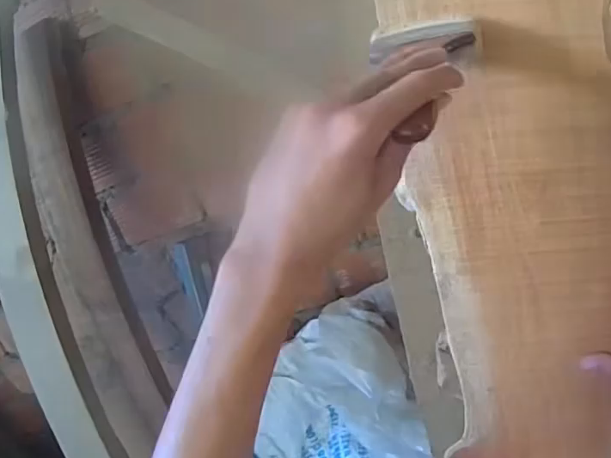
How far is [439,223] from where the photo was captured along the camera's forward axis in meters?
0.42

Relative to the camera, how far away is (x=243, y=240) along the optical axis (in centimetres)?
29.1

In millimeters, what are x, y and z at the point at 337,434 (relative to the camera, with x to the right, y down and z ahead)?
(48, 377, 935)

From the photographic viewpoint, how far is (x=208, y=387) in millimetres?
269

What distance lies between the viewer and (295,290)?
28.1 cm

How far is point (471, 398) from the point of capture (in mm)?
458

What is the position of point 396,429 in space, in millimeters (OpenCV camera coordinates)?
(134, 308, 771)

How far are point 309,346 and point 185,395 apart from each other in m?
0.67

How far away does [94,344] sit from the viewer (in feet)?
2.81

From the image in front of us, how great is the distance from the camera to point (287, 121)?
10.75 inches

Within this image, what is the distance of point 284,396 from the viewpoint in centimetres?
92.9

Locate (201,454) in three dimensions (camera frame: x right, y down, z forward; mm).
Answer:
(-62, 114, 266)

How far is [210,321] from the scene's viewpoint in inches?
11.21
